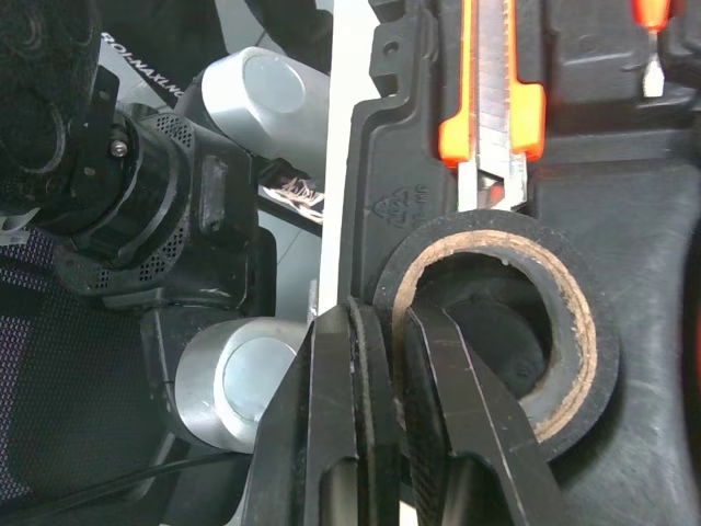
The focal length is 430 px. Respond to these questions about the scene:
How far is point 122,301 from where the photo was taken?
10.05 inches

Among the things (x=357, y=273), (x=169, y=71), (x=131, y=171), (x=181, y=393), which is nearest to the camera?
(x=357, y=273)

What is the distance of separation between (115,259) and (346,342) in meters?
0.20

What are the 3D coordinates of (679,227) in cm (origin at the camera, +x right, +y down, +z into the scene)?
(7.2, -0.8, 9.2)

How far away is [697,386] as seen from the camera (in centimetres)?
8.4

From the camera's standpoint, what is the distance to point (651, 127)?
11.1 cm

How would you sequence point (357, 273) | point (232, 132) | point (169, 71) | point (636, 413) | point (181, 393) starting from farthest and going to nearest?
point (169, 71) > point (232, 132) > point (181, 393) > point (357, 273) > point (636, 413)

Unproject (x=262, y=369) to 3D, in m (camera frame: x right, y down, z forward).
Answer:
(-0.051, 0.062, 0.258)

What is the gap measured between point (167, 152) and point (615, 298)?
224 mm

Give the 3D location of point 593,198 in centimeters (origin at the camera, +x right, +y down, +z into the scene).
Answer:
(5.7, -1.6, 9.8)

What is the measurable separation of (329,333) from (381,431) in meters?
0.02

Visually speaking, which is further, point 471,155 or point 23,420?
point 23,420

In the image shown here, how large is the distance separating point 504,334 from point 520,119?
5.9 cm

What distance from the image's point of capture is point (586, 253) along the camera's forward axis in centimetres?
9.6

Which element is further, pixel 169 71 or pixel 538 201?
pixel 169 71

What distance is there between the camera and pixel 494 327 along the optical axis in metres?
0.10

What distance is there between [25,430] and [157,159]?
281 mm

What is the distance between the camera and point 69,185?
6.87 inches

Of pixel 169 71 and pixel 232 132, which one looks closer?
pixel 232 132

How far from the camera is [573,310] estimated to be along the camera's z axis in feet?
0.29

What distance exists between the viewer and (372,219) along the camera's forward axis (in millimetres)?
119

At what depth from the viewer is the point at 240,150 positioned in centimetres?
29.5

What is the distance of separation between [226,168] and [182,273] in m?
0.07
